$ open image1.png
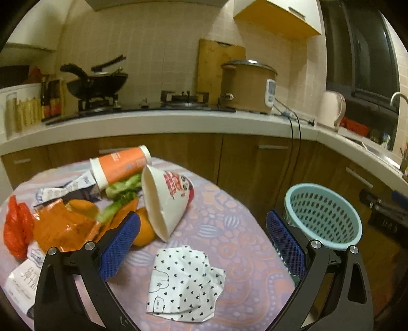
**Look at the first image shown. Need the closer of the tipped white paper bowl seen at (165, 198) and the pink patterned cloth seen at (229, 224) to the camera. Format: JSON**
{"estimate": "tipped white paper bowl"}

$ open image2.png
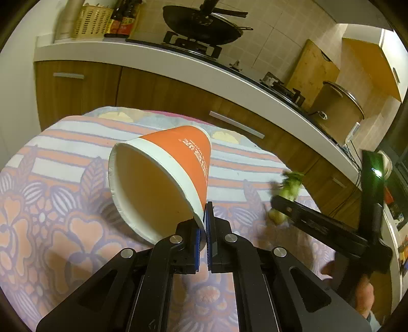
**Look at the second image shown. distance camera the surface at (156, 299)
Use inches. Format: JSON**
{"estimate_in": 1.5}

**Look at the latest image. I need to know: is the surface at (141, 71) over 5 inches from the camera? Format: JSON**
{"estimate": true}

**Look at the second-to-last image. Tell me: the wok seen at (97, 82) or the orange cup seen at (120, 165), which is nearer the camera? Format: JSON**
{"estimate": "orange cup"}

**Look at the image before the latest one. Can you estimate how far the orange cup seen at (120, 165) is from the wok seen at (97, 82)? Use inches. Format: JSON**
{"estimate_in": 17.8}

